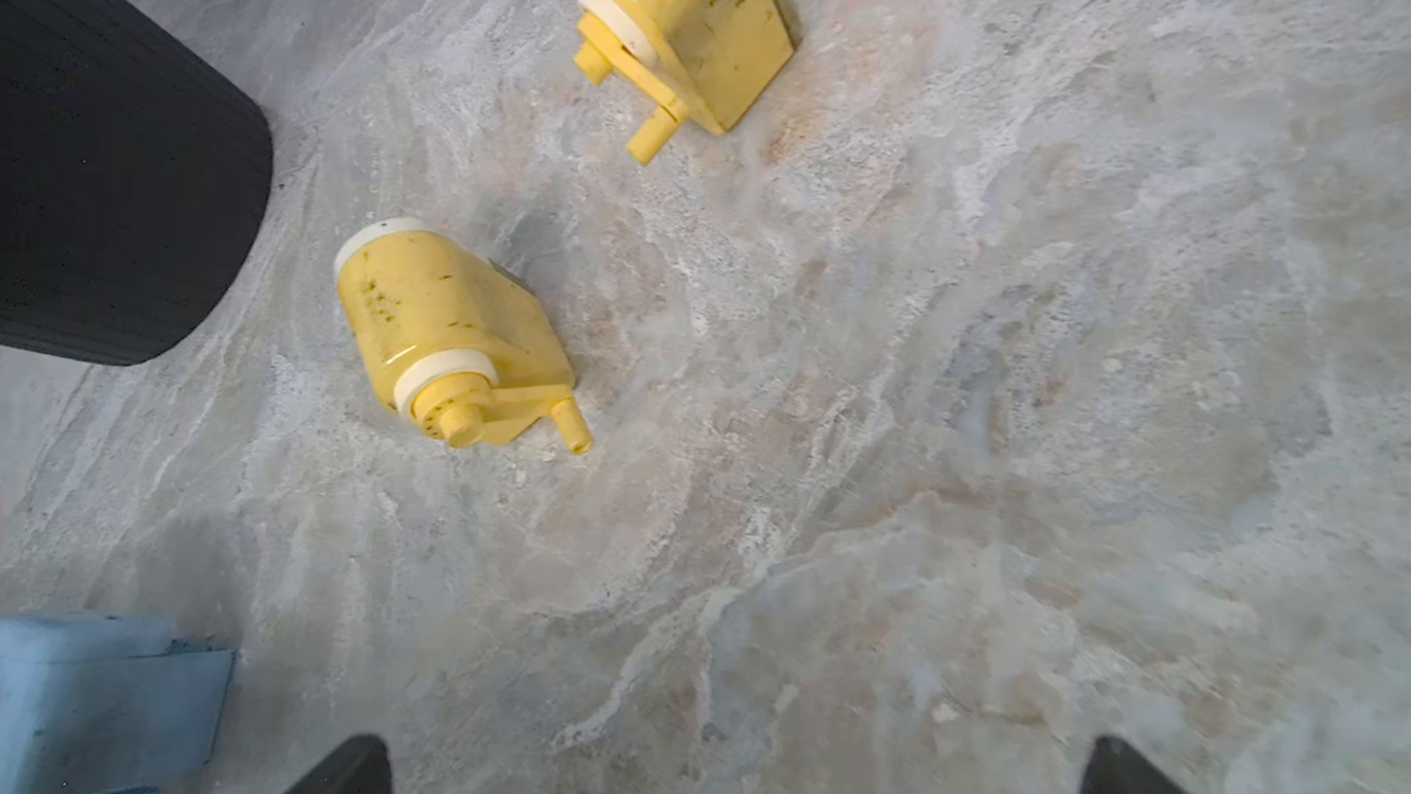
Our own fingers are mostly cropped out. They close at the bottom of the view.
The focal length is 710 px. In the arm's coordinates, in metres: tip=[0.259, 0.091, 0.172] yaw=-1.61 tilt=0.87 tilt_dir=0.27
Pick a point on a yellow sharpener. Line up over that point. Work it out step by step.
Yellow sharpener: at (682, 20)
Where the gripper would land: (917, 698)
Gap right in the image ~ -0.062 m
Gap up in the image ~ 0.223 m
Image right, in the arm's axes = (cos(yaw), sin(yaw)) = (cos(-1.61), sin(-1.61)) = (-0.039, -0.999)
Image up, in the arm's axes = (-sin(yaw), cos(yaw)) = (0.999, -0.039)
Move = gap right * image right + gap up * image up = -0.062 * (-0.039, -0.999) + 0.223 * (0.999, -0.039) = (0.225, 0.053) m
New position = tip + move = (0.259, 0.091) + (0.225, 0.053) = (0.484, 0.144) m
Distance to move = sqrt(0.225**2 + 0.053**2) = 0.231 m
Lined up to begin with (within 0.02 m)? 0.231 >= 0.02, so no
